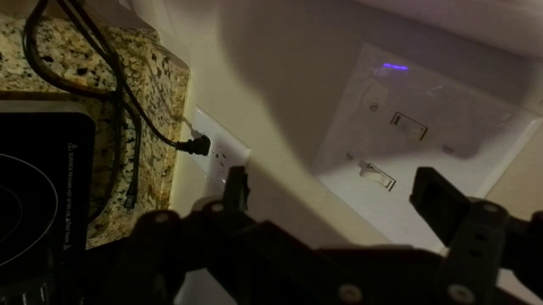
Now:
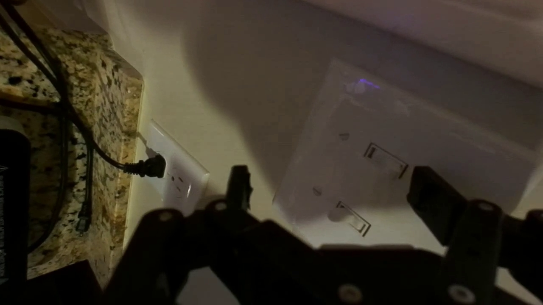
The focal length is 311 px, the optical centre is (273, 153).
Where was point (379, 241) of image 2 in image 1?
[403, 194]
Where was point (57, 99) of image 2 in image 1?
[114, 88]
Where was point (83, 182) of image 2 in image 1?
[131, 164]
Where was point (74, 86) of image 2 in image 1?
[128, 77]
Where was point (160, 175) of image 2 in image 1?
[205, 153]
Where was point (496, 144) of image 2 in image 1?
[499, 106]
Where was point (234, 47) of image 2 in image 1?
[277, 37]
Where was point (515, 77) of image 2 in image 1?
[514, 52]
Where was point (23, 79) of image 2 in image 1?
[88, 71]
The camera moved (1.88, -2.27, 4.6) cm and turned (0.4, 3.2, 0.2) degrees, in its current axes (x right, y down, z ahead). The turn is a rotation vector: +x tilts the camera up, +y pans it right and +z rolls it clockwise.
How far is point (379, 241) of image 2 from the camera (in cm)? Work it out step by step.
Match in image 1: (403, 194)
Lens distortion: small
With the camera's turn undone = (403, 194) rotated by (-0.4, -3.2, -0.2) degrees = (383, 195)
Parallax in y = 195 - 241 = -46 px
Pixels from centre = 195 - 153 = 42 px
Depth = (focal length * move down - pixels from centre * move ahead) / parallax = (311 * (-2.27) - 42 * 4.6) / (-46) = (-705.97 - 193.2) / (-46) = -899.17 / (-46) = 19.5 cm
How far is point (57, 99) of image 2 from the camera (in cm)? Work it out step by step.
Match in image 1: (114, 88)
Lens distortion: small
With the camera's turn undone = (114, 88) rotated by (-0.4, -3.2, -0.2) degrees = (91, 89)
Parallax in x = 91 - 57 = 34 px
Pixels from centre = 91 - 273 = -182 px
Depth = (focal length * move right - pixels from centre * move ahead) / parallax = (311 * 1.88 - (-182) * 4.6) / 34 = (584.68 - (-837.2)) / 34 = 1421.88 / 34 = 41.8 cm
